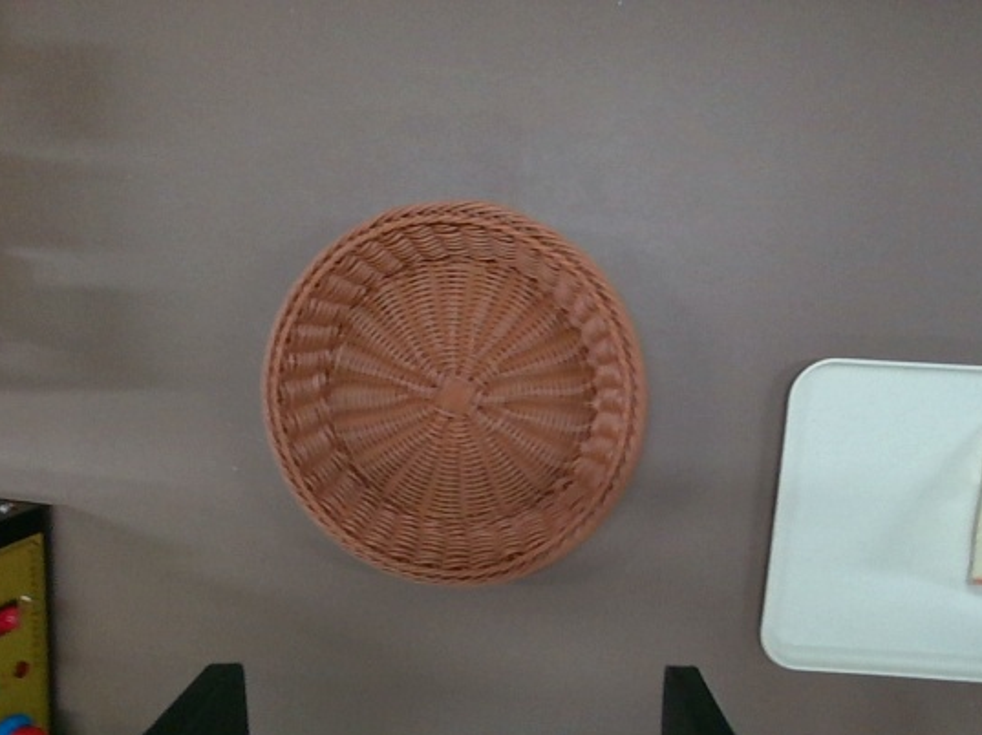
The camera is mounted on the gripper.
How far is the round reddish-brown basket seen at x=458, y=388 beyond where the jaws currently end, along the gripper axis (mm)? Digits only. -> 428
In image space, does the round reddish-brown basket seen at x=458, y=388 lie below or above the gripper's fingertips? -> above
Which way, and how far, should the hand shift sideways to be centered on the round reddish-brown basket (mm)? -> 31 to the left
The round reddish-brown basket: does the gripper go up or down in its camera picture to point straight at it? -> up
